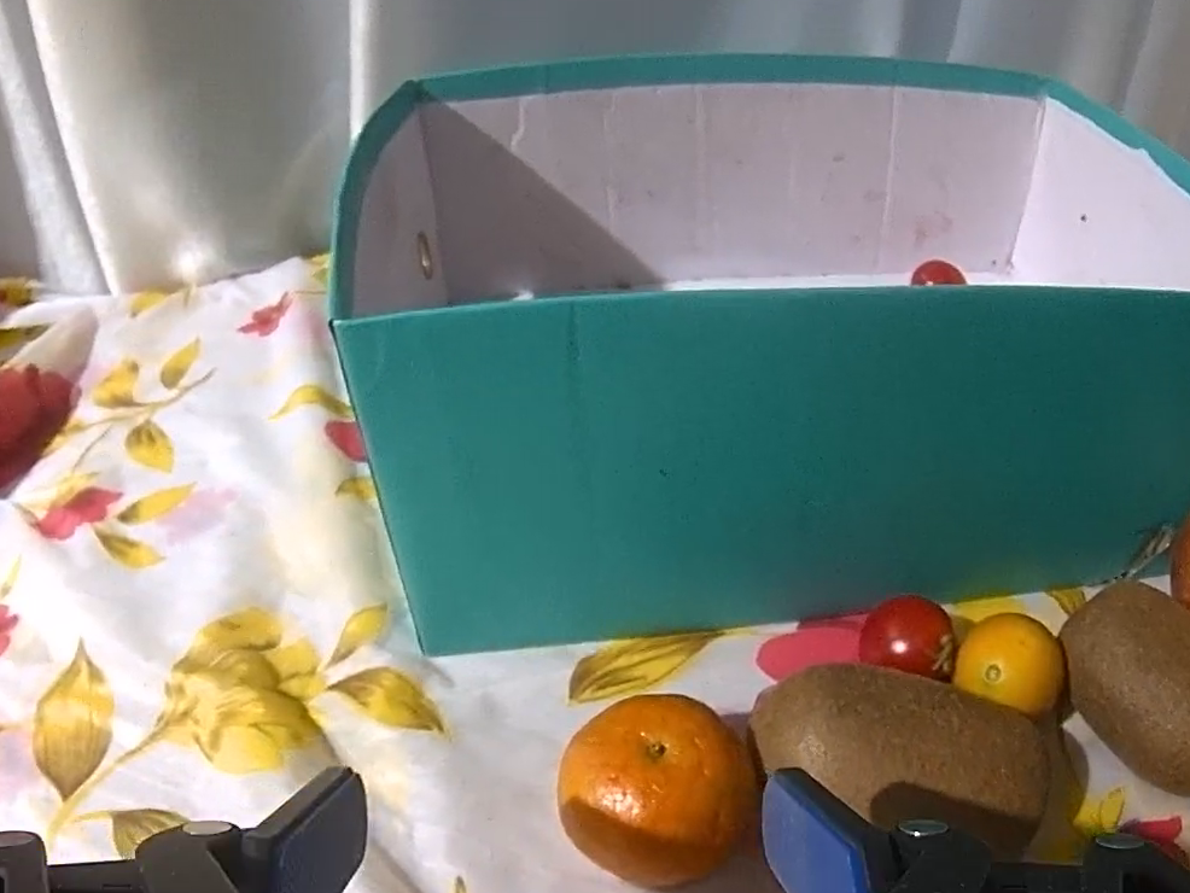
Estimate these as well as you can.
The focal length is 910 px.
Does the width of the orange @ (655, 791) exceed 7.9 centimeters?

No

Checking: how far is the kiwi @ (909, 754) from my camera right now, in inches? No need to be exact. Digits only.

7

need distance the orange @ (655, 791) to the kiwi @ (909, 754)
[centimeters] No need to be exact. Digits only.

6

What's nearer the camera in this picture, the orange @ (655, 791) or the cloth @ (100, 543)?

orange

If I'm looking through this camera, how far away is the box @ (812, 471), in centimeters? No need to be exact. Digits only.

21

